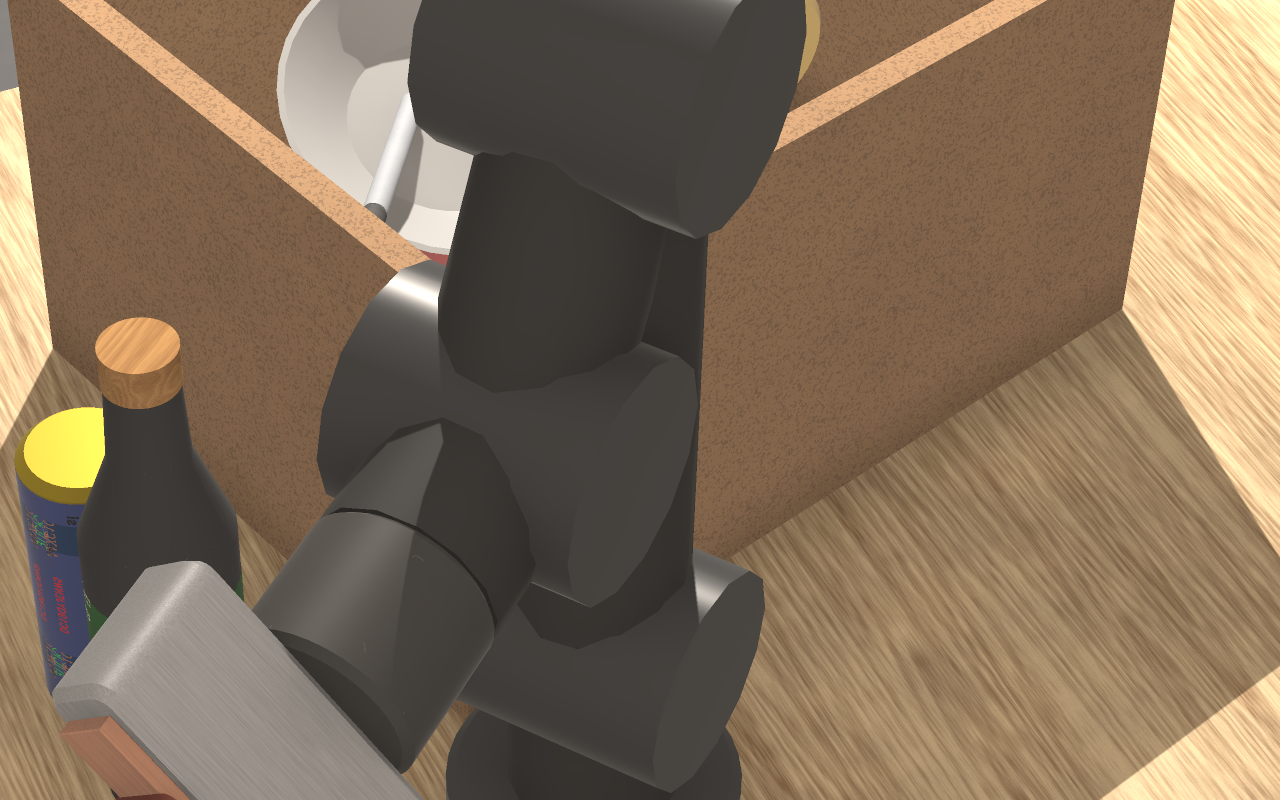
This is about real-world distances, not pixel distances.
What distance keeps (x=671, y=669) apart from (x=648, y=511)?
0.296 feet

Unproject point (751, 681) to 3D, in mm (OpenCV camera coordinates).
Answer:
(47, 117, 1355)

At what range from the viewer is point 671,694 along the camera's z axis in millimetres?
1167

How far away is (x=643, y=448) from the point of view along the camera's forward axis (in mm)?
1069

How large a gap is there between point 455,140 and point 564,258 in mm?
52

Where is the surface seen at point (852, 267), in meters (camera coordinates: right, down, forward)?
(0.088, -0.055, 1.348)

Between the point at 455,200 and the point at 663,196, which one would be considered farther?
the point at 455,200

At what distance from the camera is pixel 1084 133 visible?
4.659ft

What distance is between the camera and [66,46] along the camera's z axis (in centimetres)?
133.5

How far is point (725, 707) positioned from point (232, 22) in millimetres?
410

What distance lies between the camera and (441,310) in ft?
3.479

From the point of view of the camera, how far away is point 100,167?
136.4cm

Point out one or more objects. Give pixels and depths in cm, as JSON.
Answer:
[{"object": "pen", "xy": [392, 160], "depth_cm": 135.7}]

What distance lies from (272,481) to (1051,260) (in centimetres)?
36.5

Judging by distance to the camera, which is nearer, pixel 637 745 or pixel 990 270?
pixel 637 745

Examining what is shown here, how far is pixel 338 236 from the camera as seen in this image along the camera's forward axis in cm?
122.7

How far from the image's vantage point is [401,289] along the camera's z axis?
3.527 ft
